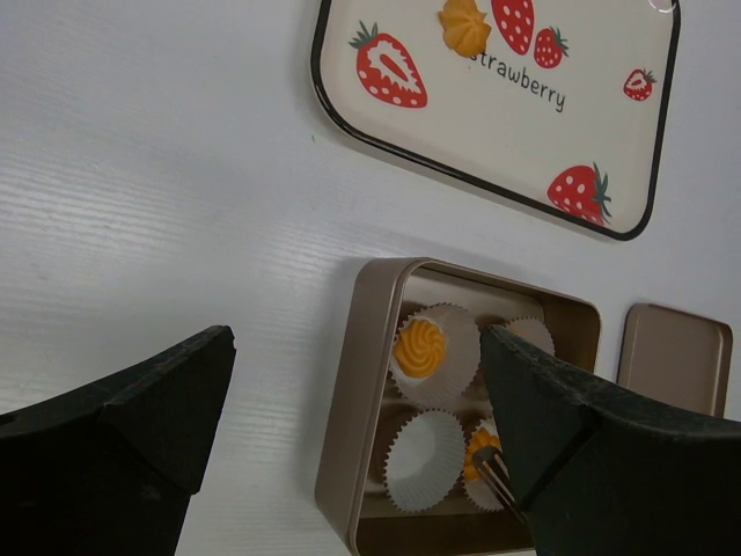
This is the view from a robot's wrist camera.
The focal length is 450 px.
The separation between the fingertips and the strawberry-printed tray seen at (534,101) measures 31cm.
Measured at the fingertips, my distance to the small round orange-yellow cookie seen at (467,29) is 29cm.
